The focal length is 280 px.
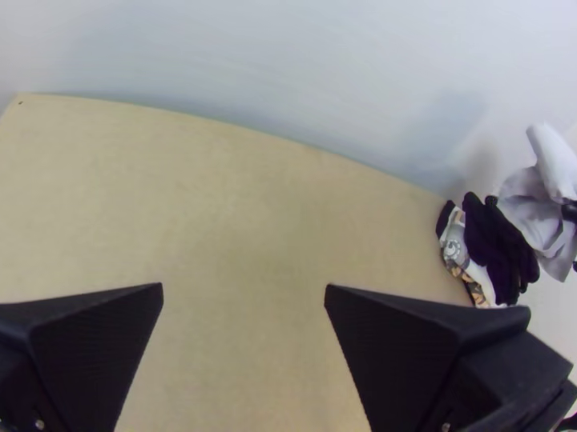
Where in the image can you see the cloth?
(543, 200)

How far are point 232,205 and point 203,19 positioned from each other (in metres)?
0.289

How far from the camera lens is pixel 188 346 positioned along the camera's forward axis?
27.7 centimetres

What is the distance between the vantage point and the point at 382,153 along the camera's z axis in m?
0.648

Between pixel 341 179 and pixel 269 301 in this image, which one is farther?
pixel 341 179

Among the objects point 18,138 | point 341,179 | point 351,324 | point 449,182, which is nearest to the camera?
point 351,324

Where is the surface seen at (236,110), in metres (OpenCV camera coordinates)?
(-0.092, -0.196, 0.481)

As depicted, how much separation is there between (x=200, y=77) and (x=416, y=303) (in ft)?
1.504

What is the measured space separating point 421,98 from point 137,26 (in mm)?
553

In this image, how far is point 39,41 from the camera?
0.234 m

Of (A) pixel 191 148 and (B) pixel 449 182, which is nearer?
(A) pixel 191 148

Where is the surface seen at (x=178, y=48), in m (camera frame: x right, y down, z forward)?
(-0.160, -0.265, 0.348)

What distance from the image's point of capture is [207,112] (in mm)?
469

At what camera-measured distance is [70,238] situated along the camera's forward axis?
25.8 centimetres

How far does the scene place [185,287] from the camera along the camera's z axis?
30.8 cm

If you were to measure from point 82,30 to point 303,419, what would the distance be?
2.126 feet

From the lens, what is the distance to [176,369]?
10.13 inches

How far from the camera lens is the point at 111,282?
0.265 meters
